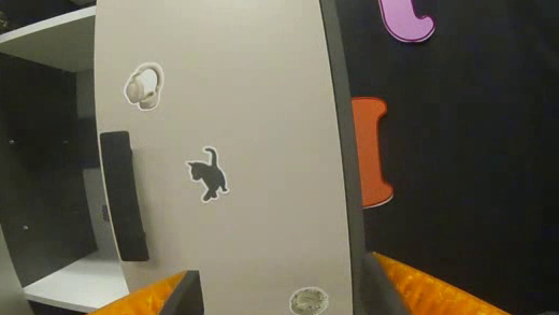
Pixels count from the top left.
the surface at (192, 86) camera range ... 34.2 centimeters
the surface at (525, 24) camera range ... 74.4 centimeters
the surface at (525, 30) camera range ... 75.1 centimeters
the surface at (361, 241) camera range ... 35.1 centimeters
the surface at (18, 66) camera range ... 44.8 centimeters
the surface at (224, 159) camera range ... 34.6 centimeters
